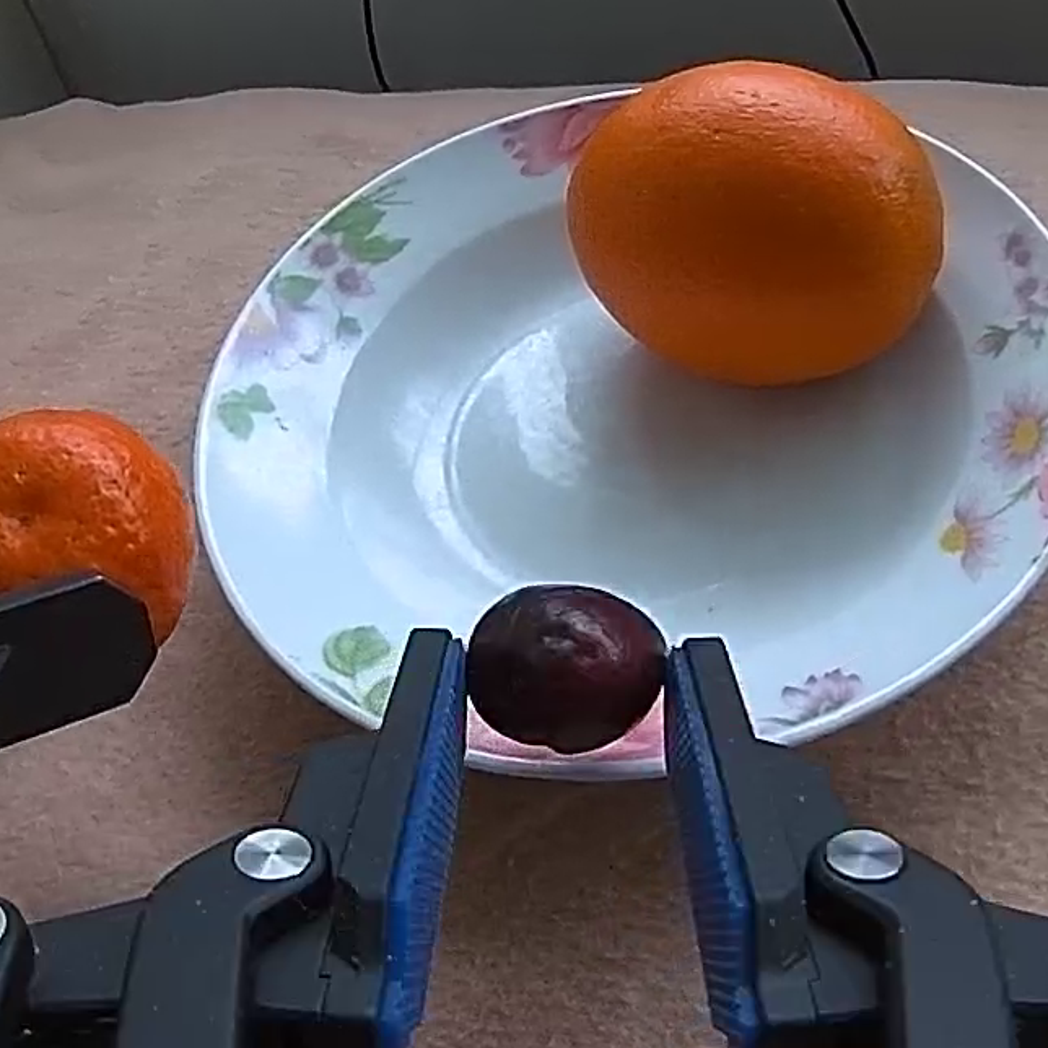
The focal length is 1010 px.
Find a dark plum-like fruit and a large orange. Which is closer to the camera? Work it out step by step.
Dark plum-like fruit: at (560, 664), depth: about 11.5 cm
Large orange: at (751, 209), depth: about 17.2 cm
Comparison: 11.5 < 17.2
Closer: dark plum-like fruit
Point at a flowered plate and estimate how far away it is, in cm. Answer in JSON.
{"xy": [425, 430], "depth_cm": 21.6}
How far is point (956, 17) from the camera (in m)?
0.383
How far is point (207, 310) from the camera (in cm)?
27.2
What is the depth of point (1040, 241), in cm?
18.4
